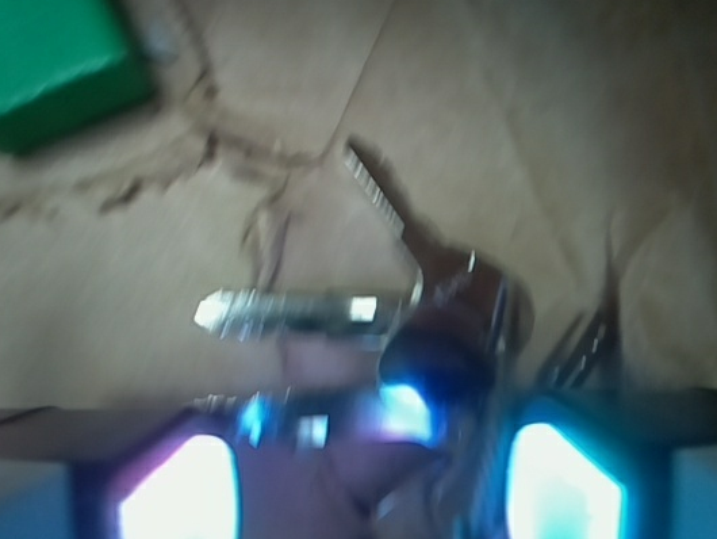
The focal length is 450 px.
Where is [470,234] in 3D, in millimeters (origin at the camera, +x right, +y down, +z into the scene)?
(22, -7, 86)

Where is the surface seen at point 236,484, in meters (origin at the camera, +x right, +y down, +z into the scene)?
(-0.022, 0.039, 0.079)

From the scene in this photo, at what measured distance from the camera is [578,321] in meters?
0.086

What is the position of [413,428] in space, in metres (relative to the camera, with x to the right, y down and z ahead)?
(0.010, 0.030, 0.083)

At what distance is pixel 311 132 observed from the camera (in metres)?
0.081

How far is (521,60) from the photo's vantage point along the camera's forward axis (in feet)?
0.277

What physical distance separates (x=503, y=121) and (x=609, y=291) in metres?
0.039

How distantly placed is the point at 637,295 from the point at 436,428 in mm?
43

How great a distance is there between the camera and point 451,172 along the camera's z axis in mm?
86

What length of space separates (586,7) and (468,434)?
0.079 metres

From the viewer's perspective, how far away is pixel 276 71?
80 millimetres

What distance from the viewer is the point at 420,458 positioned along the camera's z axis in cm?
8.3

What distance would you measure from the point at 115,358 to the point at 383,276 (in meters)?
0.050

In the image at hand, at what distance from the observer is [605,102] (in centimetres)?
8.0

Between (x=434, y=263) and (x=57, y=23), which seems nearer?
(x=57, y=23)

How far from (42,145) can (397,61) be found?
65mm

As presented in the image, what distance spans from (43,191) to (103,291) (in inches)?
0.80

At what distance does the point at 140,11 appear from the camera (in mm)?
74

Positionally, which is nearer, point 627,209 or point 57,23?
point 57,23

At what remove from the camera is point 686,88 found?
69 mm
